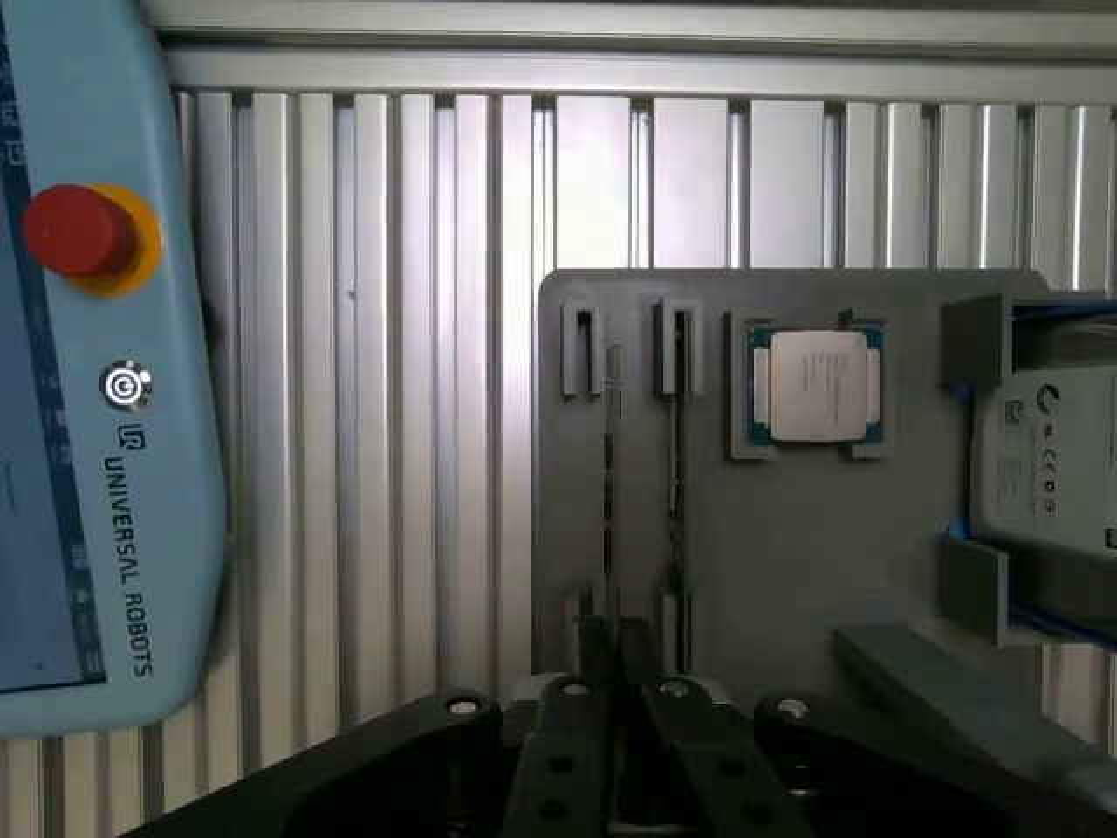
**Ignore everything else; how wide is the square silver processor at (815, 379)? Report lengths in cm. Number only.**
5.0

